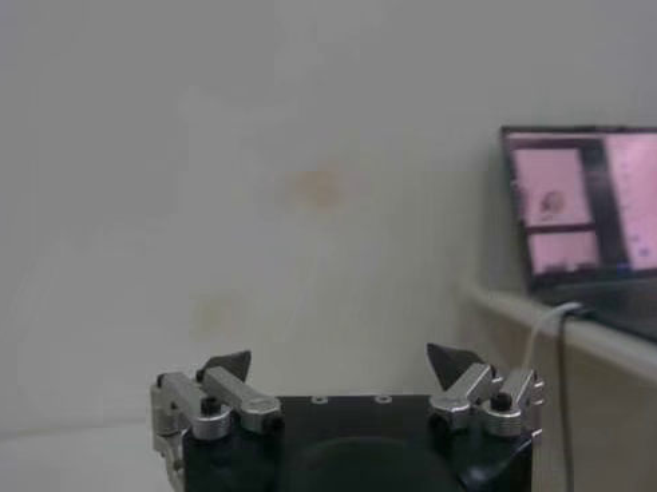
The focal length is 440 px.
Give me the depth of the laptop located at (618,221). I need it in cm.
69.7 cm
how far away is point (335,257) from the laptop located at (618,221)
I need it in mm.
451 mm
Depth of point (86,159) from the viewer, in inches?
22.7 in
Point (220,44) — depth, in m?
0.600 m
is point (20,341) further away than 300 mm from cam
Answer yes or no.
yes
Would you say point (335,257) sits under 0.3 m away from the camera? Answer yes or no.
no
